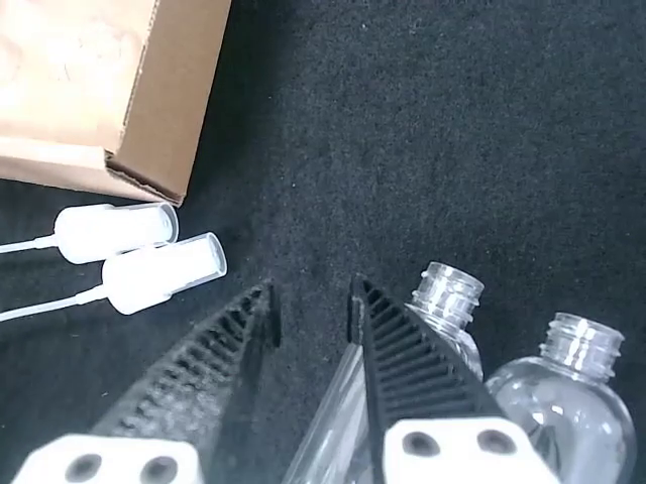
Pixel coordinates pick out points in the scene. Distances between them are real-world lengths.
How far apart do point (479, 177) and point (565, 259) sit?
0.05m

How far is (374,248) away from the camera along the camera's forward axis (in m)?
0.21

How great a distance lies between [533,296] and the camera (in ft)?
0.65

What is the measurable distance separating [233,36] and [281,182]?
3.39 inches

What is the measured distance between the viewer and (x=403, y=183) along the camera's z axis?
0.21 metres

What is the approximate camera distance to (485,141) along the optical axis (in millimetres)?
209

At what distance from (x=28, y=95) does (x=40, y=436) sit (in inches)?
6.86

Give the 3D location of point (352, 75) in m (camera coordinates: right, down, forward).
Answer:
(0.018, -0.082, 0.229)

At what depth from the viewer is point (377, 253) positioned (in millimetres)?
209

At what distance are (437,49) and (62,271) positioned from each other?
21.9 cm

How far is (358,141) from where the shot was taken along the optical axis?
0.22 metres

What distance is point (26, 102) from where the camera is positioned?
242 millimetres

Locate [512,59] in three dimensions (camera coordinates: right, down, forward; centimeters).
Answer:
(9.1, -8.3, 21.3)

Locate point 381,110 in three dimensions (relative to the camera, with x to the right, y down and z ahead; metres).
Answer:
(0.031, -0.062, 0.222)

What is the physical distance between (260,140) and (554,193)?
0.14m

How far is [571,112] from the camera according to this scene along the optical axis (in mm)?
203

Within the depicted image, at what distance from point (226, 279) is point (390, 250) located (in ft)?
0.26

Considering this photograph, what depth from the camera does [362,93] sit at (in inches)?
8.88
